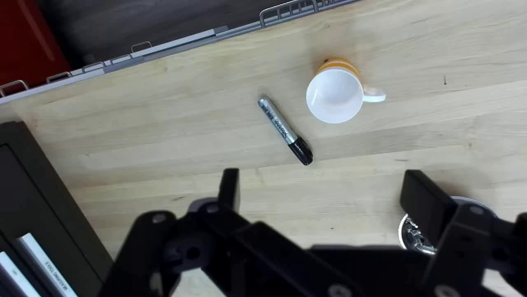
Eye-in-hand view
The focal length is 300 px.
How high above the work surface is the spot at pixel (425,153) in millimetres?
Its height is 0 millimetres.

